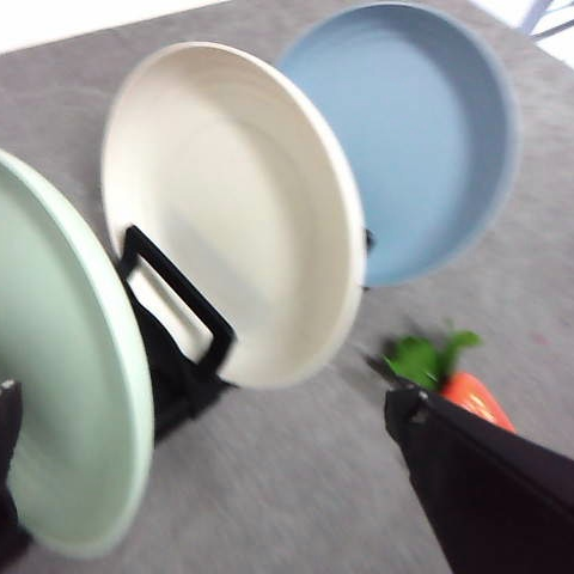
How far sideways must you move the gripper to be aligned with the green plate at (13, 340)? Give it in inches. I'd say 3.8 inches to the left.
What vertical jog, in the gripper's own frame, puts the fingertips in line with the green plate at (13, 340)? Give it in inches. Go 1.9 inches down.
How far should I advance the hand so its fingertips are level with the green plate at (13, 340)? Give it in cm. 13.0 centimetres along the approach axis.
